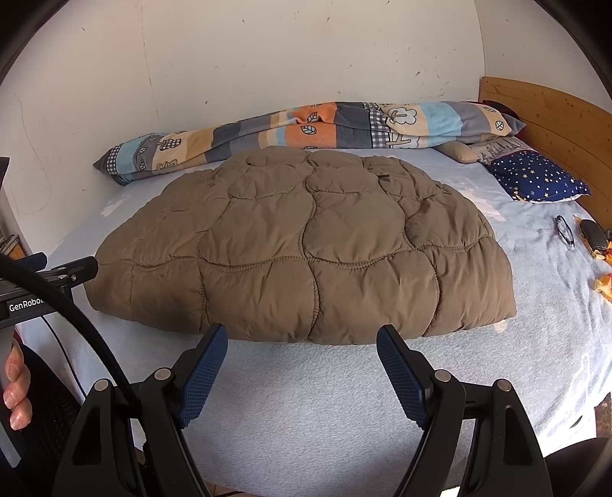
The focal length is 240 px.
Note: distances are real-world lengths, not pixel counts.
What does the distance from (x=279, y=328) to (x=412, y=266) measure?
0.115m

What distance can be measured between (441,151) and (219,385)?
2.986 ft

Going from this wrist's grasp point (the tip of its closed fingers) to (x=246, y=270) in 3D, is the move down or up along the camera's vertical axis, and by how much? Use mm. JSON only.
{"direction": "up", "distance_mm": 30}

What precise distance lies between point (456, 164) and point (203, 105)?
1275mm

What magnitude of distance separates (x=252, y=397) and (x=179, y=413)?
14.2 cm

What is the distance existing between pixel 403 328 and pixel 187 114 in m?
1.479

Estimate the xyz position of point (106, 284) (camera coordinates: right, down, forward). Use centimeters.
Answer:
(-23.2, 2.7, 20.6)

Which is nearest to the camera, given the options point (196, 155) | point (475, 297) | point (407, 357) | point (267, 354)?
point (407, 357)

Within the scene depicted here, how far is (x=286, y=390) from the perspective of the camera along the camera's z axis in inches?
7.06

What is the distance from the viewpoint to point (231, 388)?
7.20 inches

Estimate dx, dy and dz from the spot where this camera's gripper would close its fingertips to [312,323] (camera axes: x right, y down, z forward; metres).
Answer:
(0.007, 0.010, 0.043)

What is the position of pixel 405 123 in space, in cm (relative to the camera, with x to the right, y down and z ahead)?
(33.0, -44.2, 60.0)

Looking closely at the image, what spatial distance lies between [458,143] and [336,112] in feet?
1.444

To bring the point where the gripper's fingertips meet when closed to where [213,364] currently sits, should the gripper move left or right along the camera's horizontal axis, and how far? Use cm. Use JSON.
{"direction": "left", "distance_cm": 3.9}

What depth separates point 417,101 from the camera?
0.911m

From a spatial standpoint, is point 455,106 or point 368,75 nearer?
point 455,106

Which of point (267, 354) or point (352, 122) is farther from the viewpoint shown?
point (352, 122)

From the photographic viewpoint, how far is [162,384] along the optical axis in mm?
61

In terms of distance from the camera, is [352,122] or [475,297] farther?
[352,122]

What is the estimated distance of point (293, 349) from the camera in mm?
208

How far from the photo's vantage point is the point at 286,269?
0.602ft

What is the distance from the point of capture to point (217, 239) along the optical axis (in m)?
0.205

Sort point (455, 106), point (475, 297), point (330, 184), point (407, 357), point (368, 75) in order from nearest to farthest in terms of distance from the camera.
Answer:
point (407, 357), point (475, 297), point (330, 184), point (455, 106), point (368, 75)

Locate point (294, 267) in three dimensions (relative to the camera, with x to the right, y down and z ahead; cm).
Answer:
(-0.6, 0.5, 18.3)

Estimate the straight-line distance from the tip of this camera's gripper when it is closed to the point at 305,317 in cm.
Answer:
4.3

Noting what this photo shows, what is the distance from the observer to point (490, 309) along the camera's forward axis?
0.507 ft

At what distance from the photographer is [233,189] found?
0.270 m
